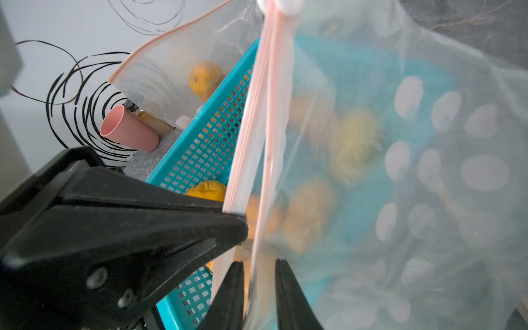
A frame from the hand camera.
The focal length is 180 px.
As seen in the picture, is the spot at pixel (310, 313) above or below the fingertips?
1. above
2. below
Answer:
2.
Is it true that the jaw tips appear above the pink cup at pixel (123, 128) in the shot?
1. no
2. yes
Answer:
1.
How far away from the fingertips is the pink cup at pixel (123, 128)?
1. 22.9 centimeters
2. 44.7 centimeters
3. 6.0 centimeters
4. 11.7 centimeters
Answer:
2.
